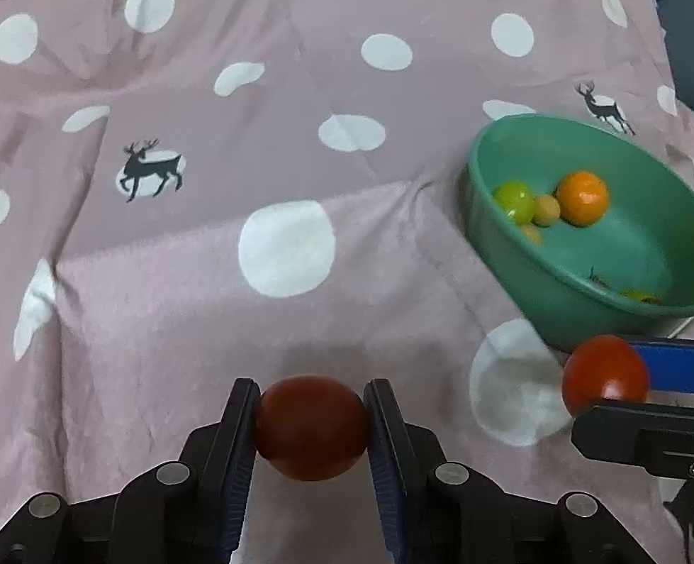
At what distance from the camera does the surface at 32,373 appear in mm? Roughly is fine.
196 millimetres

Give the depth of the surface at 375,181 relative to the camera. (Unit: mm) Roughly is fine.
361 millimetres

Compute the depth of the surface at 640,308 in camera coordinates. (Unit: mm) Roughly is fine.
187 millimetres

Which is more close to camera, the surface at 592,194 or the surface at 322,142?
the surface at 592,194

